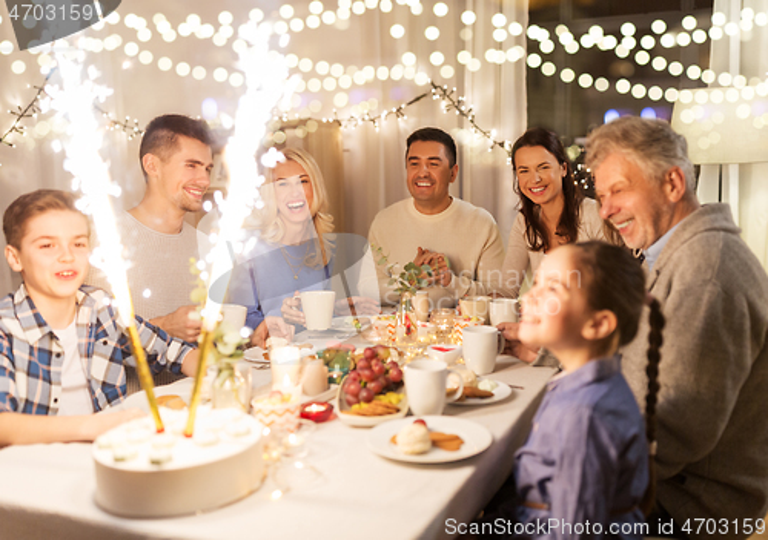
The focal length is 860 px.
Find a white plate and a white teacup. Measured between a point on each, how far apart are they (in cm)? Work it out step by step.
White plate: pixel (435, 454), depth ≈ 129.8 cm
White teacup: pixel (429, 387), depth ≈ 145.0 cm
Offset in the image plane ≈ 8.1 cm
Depth offset = 145.0 - 129.8 = 15.2 cm
Distance = sqrt(offset in the image plane^2 + depth offset^2) = sqrt(8.1^2 + 15.2^2) = 17.2 cm
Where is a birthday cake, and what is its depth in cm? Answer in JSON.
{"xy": [178, 464], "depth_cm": 116.8}
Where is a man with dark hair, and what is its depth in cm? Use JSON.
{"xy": [165, 223], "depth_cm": 238.0}
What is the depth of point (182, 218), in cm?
243.3
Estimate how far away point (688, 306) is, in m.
1.426
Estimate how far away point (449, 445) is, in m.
1.315
